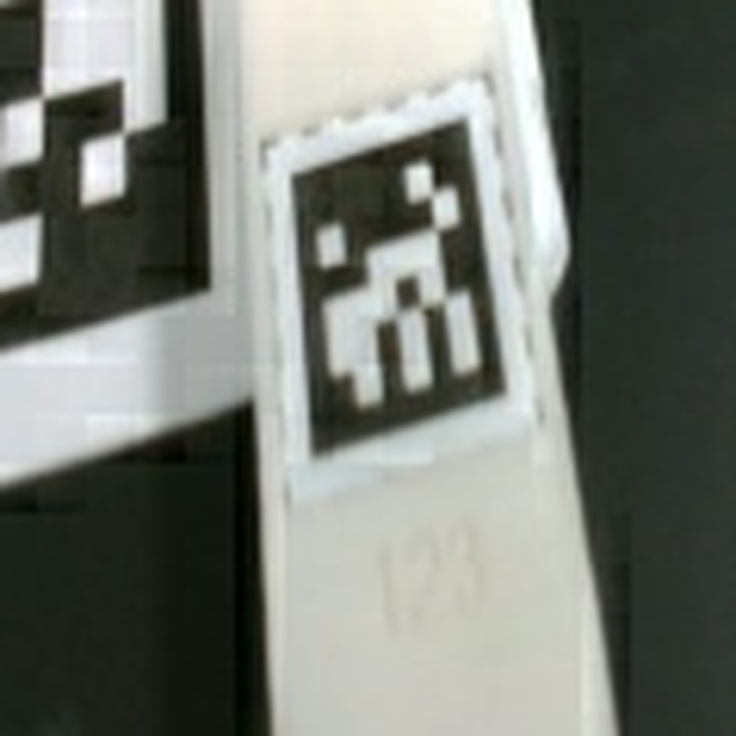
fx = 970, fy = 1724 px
The distance between the lens and point (27, 609) is 13.1 cm.
The distance from the camera to point (534, 145) is 13.9 cm.
The nearer to the camera, of point (559, 318) and point (547, 398), is point (547, 398).
